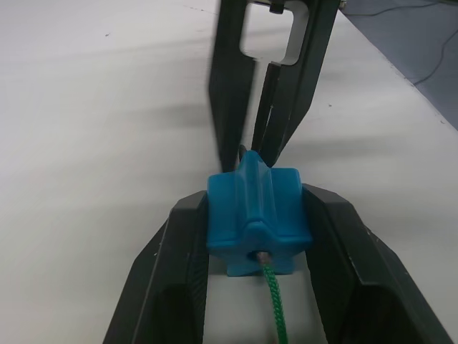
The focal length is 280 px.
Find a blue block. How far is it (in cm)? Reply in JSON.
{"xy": [257, 219], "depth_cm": 7.2}
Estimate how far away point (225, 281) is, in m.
0.09
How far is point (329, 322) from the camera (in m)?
0.07
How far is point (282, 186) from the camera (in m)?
0.09
